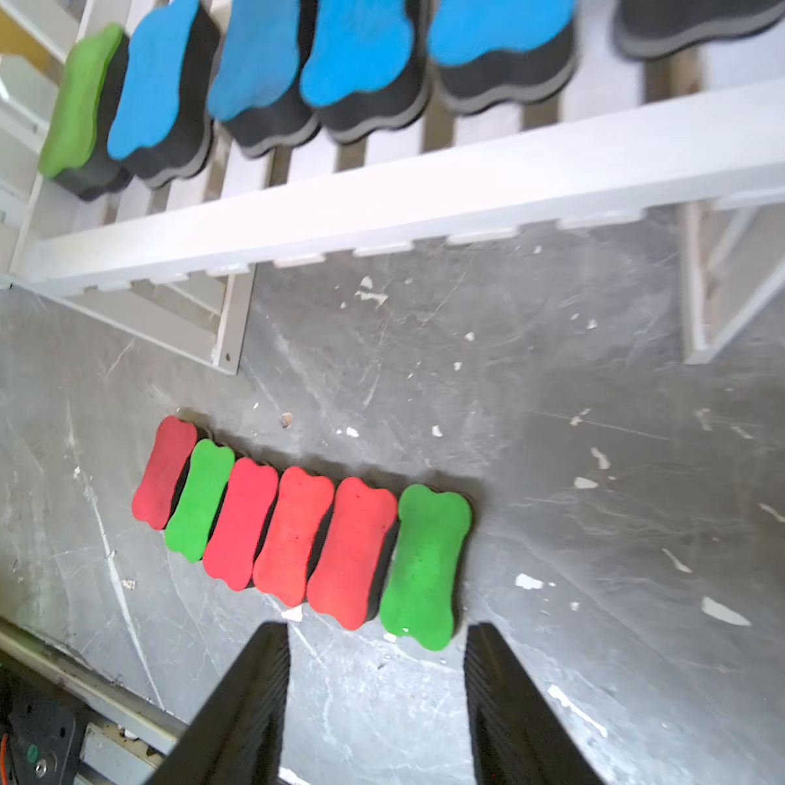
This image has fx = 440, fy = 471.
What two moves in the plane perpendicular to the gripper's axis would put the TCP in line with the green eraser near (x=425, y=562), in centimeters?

It's 2.7 cm to the right and 8.2 cm down in the gripper's frame.

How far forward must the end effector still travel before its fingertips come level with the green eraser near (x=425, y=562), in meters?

About 0.102 m, forward only.

